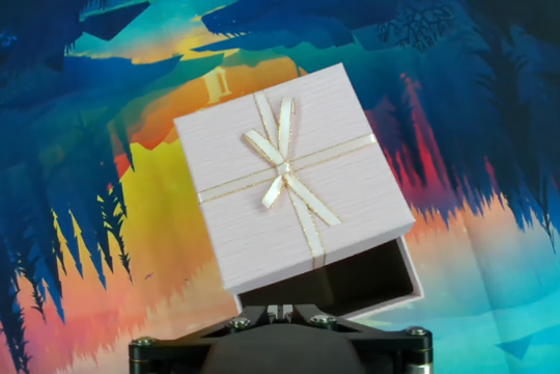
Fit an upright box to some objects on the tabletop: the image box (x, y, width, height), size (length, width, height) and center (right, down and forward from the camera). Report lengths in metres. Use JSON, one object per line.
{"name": "white gift box", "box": [175, 64, 247, 253], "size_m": [0.208, 0.150, 0.099], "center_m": [0.017, 0.019, 0.401]}

